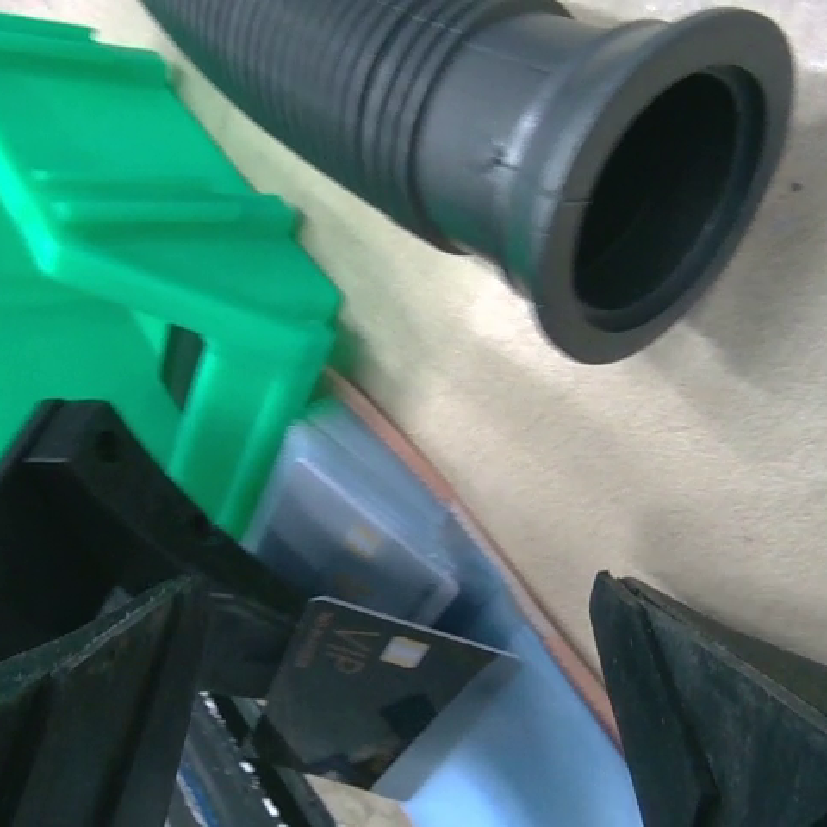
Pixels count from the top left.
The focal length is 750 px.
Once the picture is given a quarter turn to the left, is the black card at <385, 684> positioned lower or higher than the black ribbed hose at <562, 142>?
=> Lower.
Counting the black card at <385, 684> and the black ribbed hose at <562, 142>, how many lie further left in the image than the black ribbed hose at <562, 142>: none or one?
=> One.
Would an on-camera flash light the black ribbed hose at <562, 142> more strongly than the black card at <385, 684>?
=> Yes.
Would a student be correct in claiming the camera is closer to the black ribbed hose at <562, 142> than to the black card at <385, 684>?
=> Yes.
